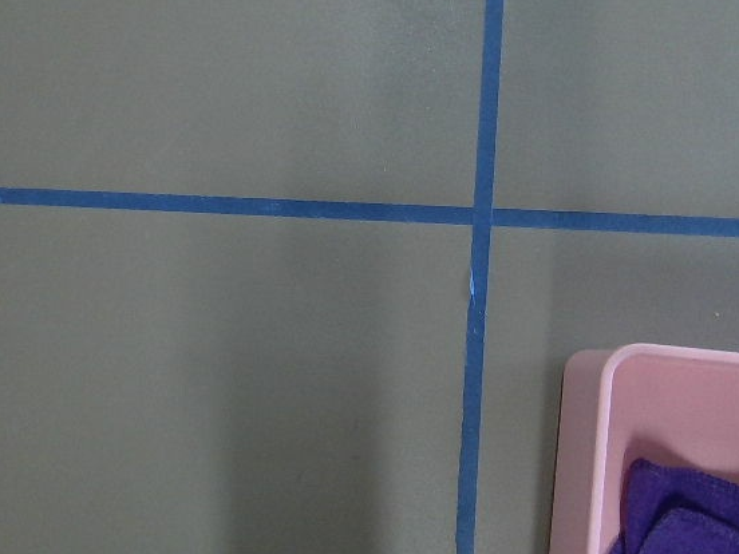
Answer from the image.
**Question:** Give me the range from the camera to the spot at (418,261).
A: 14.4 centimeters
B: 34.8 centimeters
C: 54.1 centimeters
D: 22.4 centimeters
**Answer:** B

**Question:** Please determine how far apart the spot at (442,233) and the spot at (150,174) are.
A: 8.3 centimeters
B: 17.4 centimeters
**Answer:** B

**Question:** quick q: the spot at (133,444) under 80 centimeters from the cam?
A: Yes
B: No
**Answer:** A

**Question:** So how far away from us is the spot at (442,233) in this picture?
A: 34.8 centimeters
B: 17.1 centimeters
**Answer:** A

